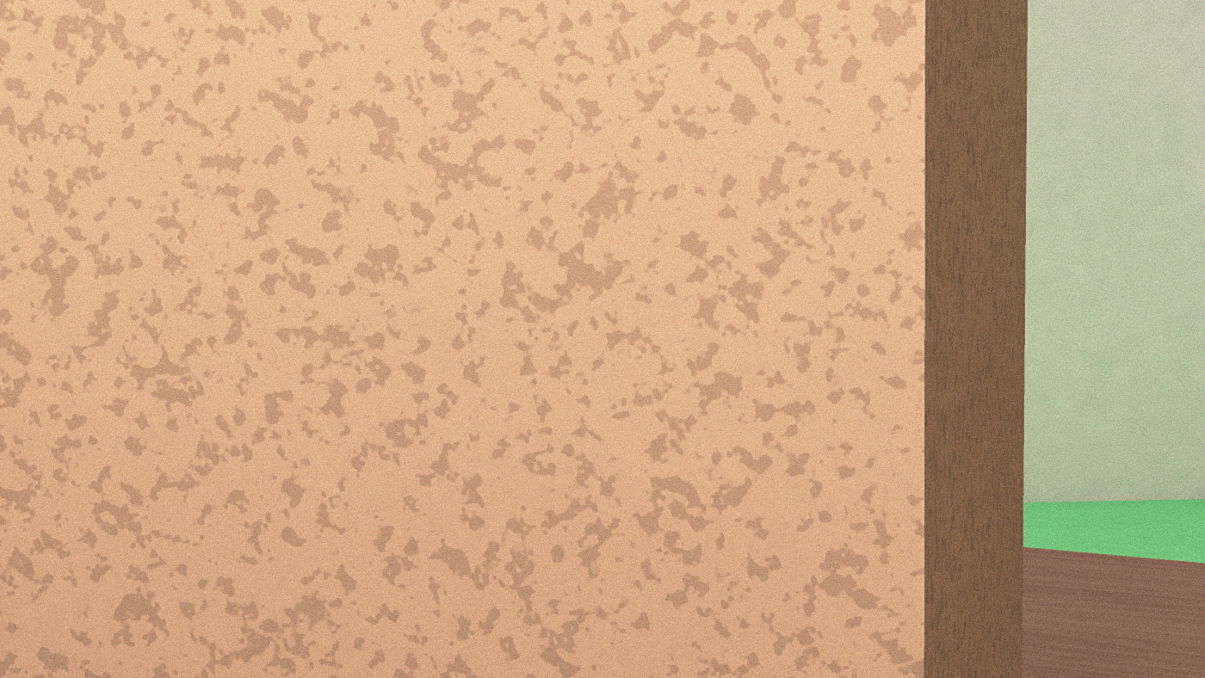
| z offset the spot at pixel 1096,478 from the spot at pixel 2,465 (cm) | 363.1 |
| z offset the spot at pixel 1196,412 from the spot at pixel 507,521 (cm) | 362.5 |
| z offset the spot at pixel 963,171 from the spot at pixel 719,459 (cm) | 6.3 |
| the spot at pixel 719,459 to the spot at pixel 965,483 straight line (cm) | 9.4 |
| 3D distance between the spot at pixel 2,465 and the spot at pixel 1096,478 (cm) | 372.6 |
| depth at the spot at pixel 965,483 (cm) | 48.4 |
